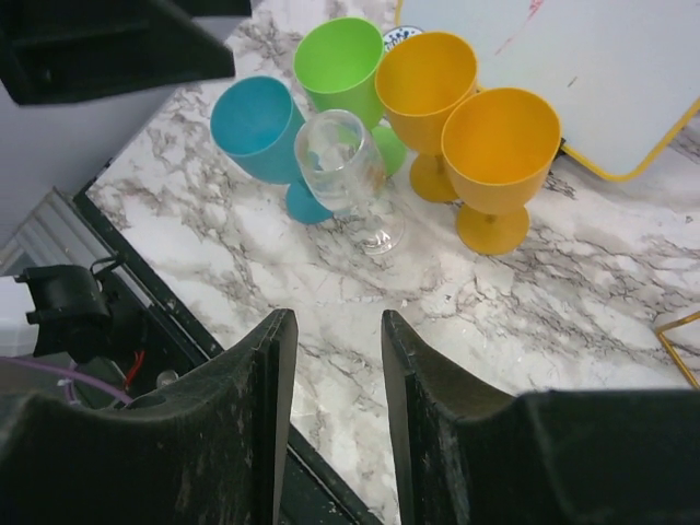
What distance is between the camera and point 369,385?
1.470ft

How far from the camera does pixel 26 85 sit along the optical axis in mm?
163

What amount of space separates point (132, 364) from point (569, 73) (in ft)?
1.905

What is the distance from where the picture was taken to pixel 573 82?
41.2 cm

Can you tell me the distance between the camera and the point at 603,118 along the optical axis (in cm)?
40.2

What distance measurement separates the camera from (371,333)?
46.4cm

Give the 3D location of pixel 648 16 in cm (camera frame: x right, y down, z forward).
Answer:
(24.7, -20.8, 35.5)

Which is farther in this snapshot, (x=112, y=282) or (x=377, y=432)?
(x=112, y=282)

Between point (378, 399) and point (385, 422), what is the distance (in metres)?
0.023

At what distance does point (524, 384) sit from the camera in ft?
1.346

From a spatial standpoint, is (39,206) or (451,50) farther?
(39,206)

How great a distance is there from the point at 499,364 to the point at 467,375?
1.189 ft

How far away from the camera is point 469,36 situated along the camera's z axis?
1.564ft

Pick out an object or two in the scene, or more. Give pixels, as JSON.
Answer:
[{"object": "green glass", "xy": [340, 60]}, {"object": "blue glass", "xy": [257, 121]}, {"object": "clear glass", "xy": [341, 164]}]

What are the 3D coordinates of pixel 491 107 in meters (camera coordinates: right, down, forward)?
(0.110, -0.125, 0.339)

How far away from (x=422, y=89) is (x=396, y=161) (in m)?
0.118

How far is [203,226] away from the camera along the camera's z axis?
22.21 inches

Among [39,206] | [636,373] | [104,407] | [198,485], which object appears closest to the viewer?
[198,485]
